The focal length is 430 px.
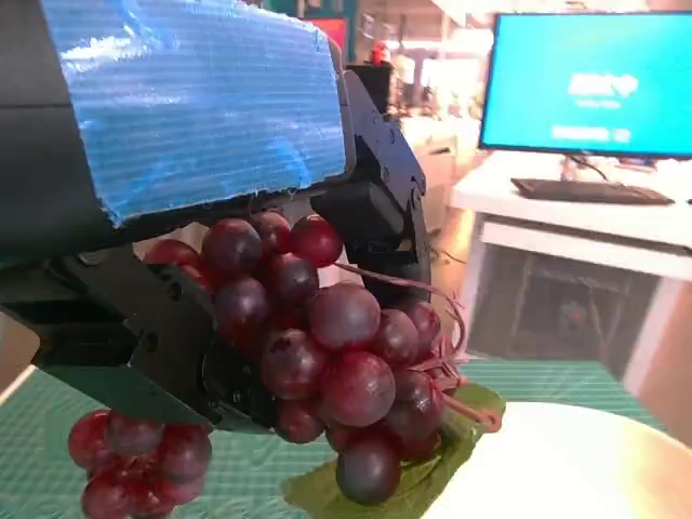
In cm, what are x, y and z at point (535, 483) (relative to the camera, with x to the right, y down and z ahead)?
(14.3, 16.6, 31.5)

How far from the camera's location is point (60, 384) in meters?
0.384

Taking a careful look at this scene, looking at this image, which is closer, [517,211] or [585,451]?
[585,451]

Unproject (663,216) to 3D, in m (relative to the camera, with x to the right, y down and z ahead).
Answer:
(0.817, -0.117, 1.076)

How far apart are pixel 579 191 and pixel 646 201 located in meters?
0.173

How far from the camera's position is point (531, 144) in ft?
3.936

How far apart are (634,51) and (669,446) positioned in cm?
111.4

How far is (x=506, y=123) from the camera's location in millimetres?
1201

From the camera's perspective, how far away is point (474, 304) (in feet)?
4.987

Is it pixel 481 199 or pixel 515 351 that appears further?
pixel 515 351

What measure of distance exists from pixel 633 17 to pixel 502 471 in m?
1.187

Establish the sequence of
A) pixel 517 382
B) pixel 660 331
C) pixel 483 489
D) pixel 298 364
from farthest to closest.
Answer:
1. pixel 660 331
2. pixel 517 382
3. pixel 483 489
4. pixel 298 364

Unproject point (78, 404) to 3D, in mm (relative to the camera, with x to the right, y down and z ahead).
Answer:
(-229, 123, 361)

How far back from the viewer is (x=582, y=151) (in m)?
1.167

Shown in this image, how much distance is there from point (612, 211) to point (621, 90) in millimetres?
311

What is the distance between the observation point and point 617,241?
1114 millimetres

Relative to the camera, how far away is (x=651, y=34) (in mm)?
1024

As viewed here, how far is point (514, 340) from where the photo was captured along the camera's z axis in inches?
62.76

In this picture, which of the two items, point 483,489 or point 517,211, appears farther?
point 517,211

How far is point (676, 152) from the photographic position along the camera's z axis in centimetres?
108.9

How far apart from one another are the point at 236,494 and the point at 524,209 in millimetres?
1108

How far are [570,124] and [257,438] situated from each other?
1.182 m

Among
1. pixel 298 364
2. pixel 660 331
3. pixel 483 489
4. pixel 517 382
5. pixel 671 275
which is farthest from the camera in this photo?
pixel 660 331
